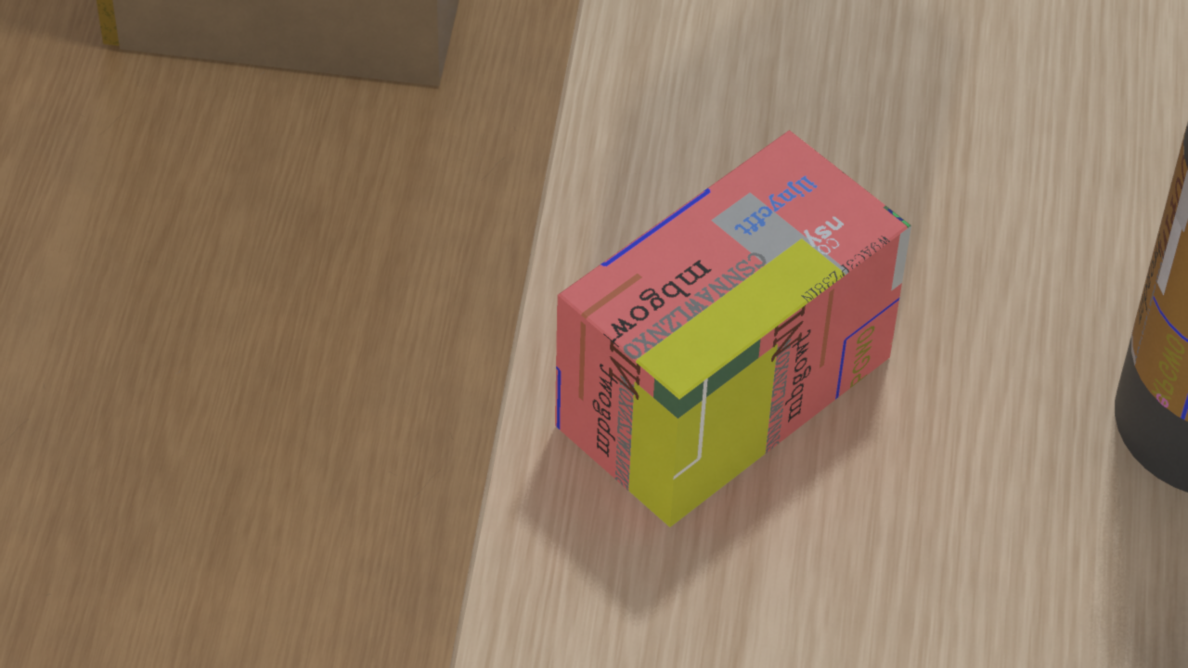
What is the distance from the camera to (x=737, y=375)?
107.0cm

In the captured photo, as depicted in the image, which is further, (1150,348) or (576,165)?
(576,165)

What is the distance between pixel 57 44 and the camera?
2.485 metres

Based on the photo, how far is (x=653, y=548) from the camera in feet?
3.625

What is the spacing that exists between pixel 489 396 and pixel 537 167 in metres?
0.232

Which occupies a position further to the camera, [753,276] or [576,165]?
[576,165]

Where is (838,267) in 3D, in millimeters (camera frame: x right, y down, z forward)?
(88, -24, 1084)

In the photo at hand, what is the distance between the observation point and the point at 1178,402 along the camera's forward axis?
1092 mm

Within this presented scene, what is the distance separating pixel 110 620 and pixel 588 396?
1.112 metres

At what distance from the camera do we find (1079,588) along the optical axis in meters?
1.098

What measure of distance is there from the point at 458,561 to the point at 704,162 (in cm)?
99.8

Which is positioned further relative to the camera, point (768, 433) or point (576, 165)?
point (576, 165)

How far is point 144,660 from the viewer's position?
2124mm

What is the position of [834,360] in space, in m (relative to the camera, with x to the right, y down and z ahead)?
(0.090, 0.010, 1.124)

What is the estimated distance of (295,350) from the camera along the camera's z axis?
229.6 centimetres

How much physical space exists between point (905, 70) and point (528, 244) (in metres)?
1.126

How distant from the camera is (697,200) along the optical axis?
3.616ft

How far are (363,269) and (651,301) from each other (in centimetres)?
128.9

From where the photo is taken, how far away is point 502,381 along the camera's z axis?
2.281m

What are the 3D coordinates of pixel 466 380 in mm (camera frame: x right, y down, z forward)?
(-97, 35, 2281)

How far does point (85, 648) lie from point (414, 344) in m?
0.353
